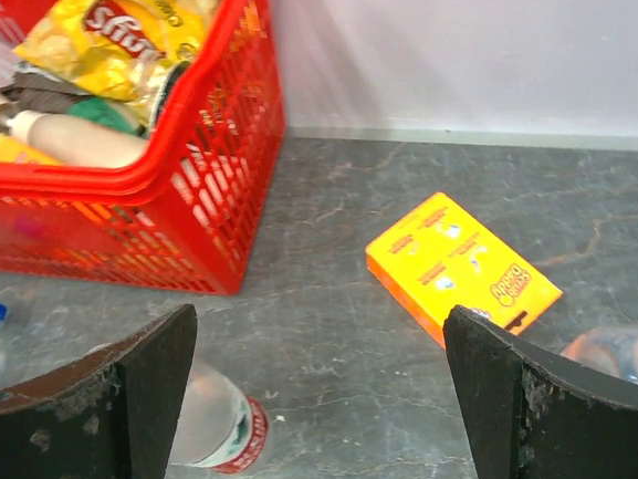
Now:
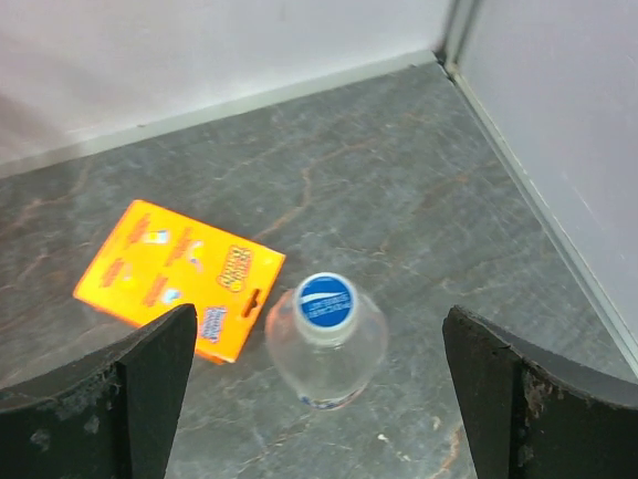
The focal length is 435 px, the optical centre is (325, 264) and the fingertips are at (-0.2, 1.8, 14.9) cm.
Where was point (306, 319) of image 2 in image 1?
out of view
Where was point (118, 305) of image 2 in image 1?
[397, 273]
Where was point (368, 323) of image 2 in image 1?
out of view
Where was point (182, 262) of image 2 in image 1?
[464, 259]
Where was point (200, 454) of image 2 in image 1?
[412, 428]
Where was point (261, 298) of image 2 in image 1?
[526, 321]
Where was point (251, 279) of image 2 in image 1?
[522, 300]
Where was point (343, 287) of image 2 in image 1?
out of view
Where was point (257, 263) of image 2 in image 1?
[531, 289]
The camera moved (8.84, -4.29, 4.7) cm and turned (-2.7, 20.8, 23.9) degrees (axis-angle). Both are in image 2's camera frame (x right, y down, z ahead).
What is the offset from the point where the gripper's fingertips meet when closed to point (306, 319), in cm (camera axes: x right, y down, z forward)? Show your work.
Match in image 1: out of view, so can't triangulate
Depth by eye ~ 19.5 cm
Right of the camera = (x - centre x) * depth / focal length = (306 - 325) * 19.5 / 435 = -0.9 cm
Down from the camera = (y - centre y) * depth / focal length = (319 - 264) * 19.5 / 435 = 2.5 cm
From the fingertips = (right, down, depth) - fingertips = (-0.9, 2.5, 19.5) - (-0.2, 1.8, 14.9) = (-0.7, 0.7, 4.6) cm
Between the fingers? no
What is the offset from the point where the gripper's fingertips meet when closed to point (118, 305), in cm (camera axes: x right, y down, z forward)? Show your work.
Match in image 1: (397, 273)
Lens distortion: small
Corrected for the turn = (397, 273) rotated by (2.7, -20.8, -23.9) degrees = (235, 256)
Parallax in x = 235 - 118 = 117 px
Pixels from centre = 235 - 325 = -90 px
Depth = (focal length * move right - pixels from centre * move ahead) / parallax = (435 * 8.84 - (-90) * 4.7) / 117 = (3845.4 - (-423)) / 117 = 4268.4 / 117 = 36.5 cm
Right of the camera = (x - centre x) * depth / focal length = (118 - 325) * 36.5 / 435 = -17.4 cm
Down from the camera = (y - centre y) * depth / focal length = (305 - 264) * 36.5 / 435 = 3.4 cm
From the fingertips = (right, down, depth) - fingertips = (-17.4, 3.4, 36.5) - (-0.2, 1.8, 14.9) = (-17.2, 1.6, 21.6) cm
Between the fingers? no
